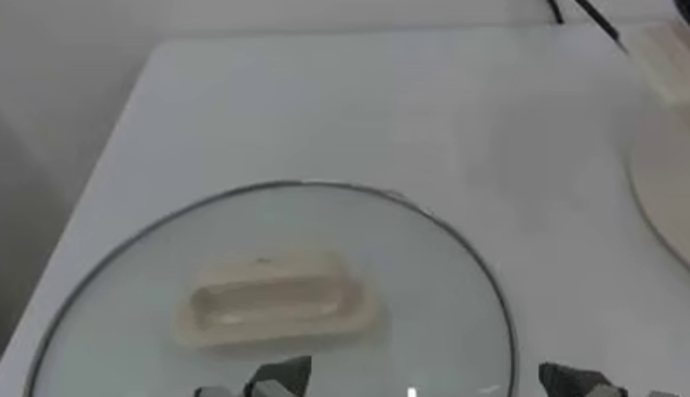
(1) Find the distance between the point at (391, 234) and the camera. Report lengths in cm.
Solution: about 40.1 centimeters
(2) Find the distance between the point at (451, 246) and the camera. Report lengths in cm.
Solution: about 38.9 centimeters
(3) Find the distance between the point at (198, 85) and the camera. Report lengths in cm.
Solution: about 57.6 centimeters
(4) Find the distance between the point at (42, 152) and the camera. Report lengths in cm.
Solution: about 73.8 centimeters
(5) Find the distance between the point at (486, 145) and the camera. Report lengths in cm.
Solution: about 48.2 centimeters
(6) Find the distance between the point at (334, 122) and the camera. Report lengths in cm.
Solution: about 51.6 centimeters
